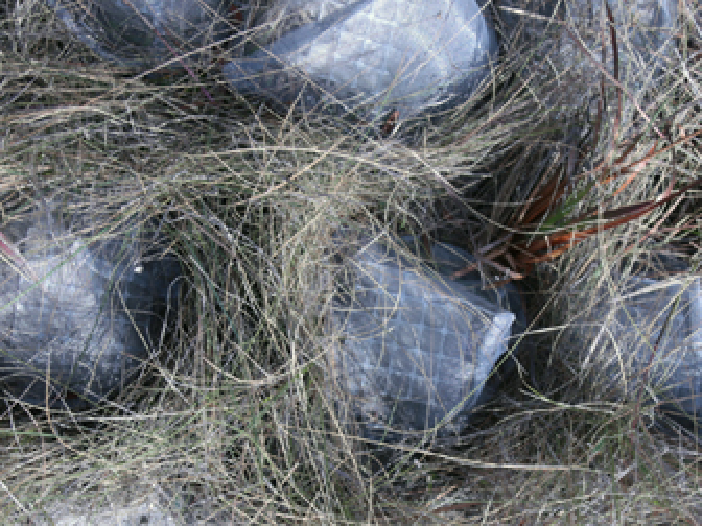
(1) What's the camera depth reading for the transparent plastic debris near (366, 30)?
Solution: Roughly 0.631 m
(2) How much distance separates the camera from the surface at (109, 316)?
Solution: Roughly 0.638 m
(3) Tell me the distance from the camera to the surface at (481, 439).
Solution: Roughly 0.666 m
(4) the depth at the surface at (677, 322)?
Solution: Roughly 0.671 m
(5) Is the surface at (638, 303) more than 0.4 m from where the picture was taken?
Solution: Yes
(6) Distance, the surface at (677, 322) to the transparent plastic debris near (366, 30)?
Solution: Roughly 0.222 m
